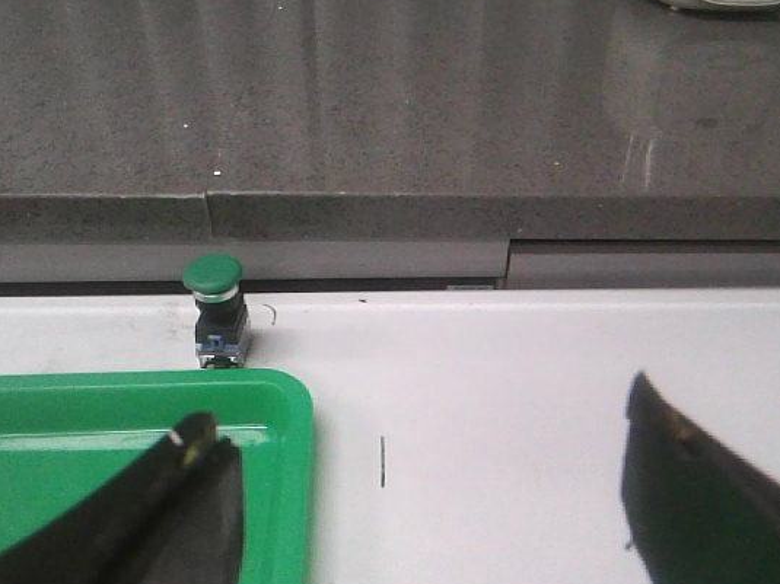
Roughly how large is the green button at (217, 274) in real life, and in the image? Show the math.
Actual span: about 3.6 cm
Edge pixels: (184, 274), (241, 274)
Span in the image = 241 - 184 = 57 px
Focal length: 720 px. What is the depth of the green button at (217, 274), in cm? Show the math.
Depth = focal length * actual span / span in the image = 720 * 3.6 / 57 = 45.5 cm
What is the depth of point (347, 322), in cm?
54.9
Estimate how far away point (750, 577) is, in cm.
7.6
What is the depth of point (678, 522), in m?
0.09
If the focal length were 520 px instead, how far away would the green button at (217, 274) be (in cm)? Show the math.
Depth = focal length * actual span / span in the image = 520 * 3.6 / 57 = 32.8 cm
